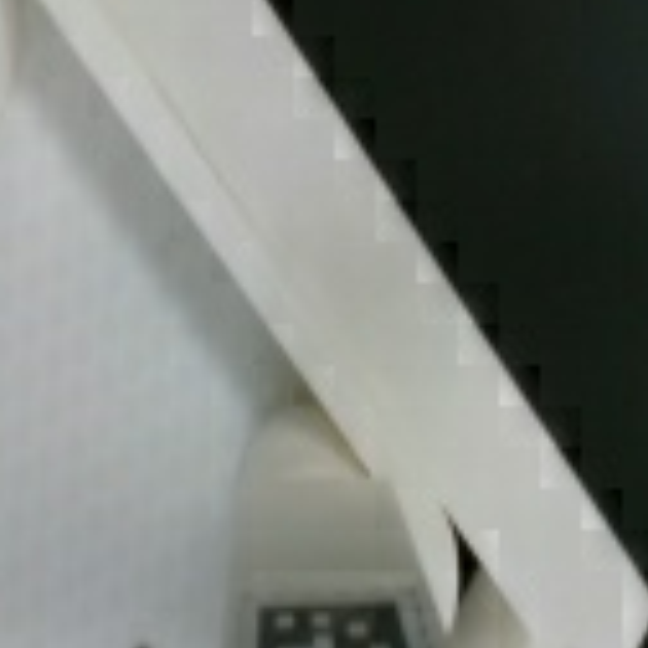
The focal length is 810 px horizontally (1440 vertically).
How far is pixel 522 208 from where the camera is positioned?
0.19 metres

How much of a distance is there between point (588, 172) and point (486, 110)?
26mm

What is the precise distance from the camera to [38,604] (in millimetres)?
190

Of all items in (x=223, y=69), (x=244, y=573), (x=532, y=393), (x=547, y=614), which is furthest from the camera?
(x=532, y=393)

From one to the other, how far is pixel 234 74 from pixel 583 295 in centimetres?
9.3

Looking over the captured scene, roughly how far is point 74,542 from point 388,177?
0.287ft

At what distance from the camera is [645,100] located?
0.630 feet

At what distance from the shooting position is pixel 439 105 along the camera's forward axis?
186 mm

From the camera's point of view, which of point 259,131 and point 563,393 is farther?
point 563,393

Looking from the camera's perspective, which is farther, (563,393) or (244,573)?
(563,393)

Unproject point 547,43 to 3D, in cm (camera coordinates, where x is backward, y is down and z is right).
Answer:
(-18.8, -3.6, 5.1)

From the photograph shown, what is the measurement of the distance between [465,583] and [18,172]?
4.62 inches

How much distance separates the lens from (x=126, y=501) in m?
0.19

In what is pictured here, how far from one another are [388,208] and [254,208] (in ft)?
0.09

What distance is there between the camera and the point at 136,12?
151mm

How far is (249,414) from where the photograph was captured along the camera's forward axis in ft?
0.62

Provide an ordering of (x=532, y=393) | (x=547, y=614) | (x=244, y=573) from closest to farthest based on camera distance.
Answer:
1. (x=244, y=573)
2. (x=547, y=614)
3. (x=532, y=393)

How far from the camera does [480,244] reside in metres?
0.19

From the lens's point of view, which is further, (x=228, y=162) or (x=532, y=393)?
(x=532, y=393)

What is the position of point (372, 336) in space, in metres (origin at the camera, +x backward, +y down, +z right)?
(-0.163, 0.001, 0.010)

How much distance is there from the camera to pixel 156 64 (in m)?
0.15

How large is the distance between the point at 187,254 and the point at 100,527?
4.2cm

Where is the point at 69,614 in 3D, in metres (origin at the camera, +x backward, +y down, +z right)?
(-0.191, 0.039, -0.060)
